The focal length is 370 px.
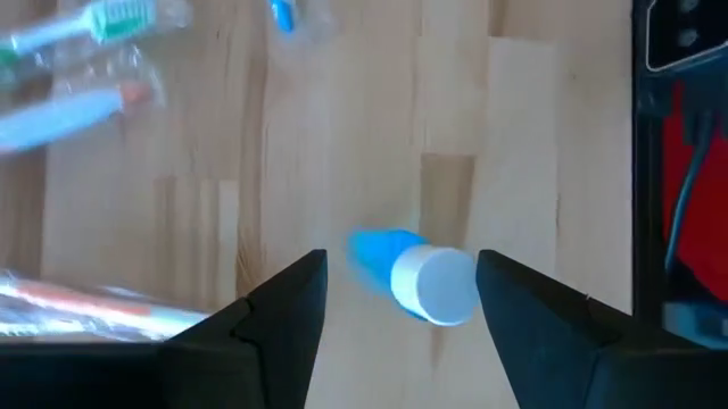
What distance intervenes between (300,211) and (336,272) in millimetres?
36

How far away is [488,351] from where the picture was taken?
0.205m

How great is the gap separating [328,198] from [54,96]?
0.136 metres

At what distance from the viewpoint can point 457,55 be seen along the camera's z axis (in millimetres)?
207

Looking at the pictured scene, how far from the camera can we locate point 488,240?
0.679 feet

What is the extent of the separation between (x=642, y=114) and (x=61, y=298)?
33.0 centimetres

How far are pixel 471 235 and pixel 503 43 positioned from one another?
11.3 cm

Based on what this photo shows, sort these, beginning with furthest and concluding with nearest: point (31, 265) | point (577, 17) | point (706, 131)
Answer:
point (577, 17) → point (706, 131) → point (31, 265)

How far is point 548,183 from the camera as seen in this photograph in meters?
0.215

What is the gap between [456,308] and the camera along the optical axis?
10.9cm

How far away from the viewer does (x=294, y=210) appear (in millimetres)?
189

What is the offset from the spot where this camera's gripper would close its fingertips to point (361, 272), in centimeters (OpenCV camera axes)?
(-1.3, 1.5, 8.5)

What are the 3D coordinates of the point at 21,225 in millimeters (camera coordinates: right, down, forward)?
(-159, 8, 168)

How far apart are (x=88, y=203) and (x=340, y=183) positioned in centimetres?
12.1

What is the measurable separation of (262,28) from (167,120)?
67 millimetres

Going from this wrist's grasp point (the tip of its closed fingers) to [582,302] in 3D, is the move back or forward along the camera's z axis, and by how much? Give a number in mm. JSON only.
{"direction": "back", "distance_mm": 38}

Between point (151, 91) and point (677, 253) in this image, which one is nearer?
point (151, 91)

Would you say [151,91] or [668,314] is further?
[668,314]

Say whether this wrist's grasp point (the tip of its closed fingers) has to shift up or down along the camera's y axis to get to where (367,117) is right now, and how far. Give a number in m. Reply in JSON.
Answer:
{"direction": "up", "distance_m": 0.067}

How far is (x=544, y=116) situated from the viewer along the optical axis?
0.215 m

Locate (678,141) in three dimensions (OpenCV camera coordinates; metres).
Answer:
(0.185, -0.039, 0.216)

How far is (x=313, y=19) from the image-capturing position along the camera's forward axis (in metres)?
0.193

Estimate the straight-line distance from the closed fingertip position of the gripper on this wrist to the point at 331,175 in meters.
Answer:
0.095

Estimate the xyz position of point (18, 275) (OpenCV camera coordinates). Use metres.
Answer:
(-0.160, 0.031, 0.167)

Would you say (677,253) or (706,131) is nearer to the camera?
(706,131)

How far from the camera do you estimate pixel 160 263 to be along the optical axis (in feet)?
0.583

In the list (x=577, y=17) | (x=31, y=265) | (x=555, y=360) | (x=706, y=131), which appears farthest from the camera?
(x=577, y=17)
